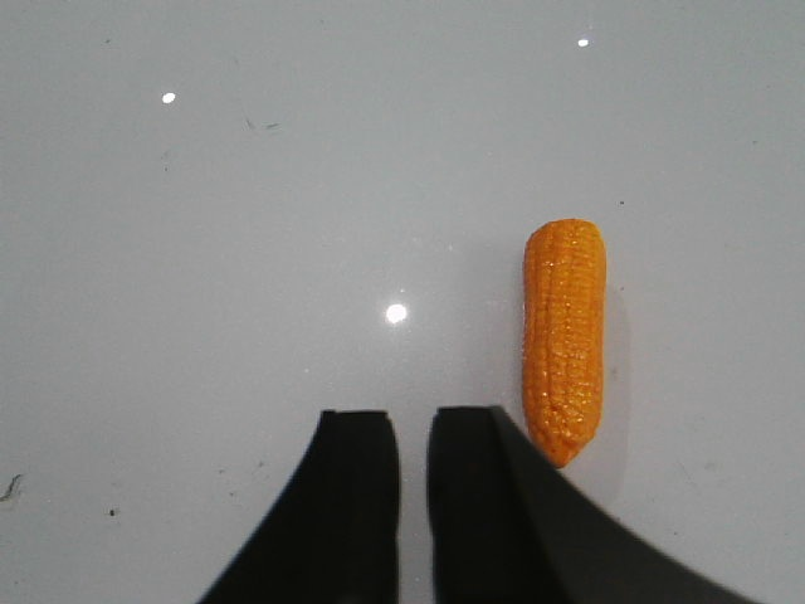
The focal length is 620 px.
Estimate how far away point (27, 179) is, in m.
0.530
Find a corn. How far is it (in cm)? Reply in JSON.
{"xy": [566, 254], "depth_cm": 32.7}
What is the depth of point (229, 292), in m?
0.414
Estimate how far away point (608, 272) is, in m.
0.367
